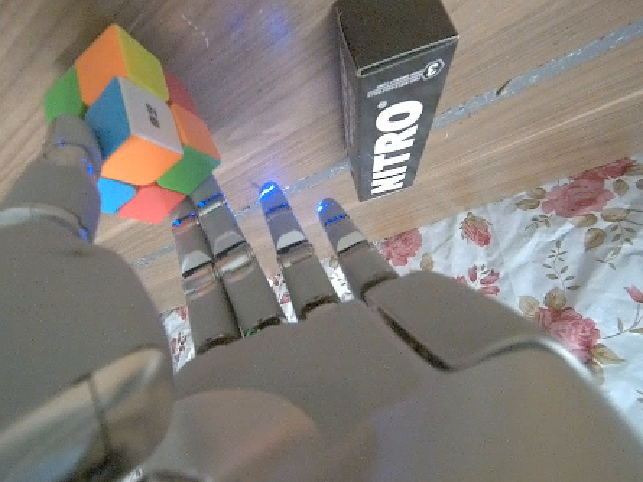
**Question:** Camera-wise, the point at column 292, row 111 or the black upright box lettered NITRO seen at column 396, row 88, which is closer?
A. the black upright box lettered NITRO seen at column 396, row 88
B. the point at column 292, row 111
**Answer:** A

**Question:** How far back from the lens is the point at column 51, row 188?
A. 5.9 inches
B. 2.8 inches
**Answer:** B

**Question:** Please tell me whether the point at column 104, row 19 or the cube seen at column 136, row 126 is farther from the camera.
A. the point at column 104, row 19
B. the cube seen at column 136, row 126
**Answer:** A

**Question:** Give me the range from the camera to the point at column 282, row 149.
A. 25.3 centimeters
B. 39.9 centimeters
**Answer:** A

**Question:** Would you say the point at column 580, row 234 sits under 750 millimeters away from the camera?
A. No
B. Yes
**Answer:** B

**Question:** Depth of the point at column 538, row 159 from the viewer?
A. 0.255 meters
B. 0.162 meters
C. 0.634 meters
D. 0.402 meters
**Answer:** D

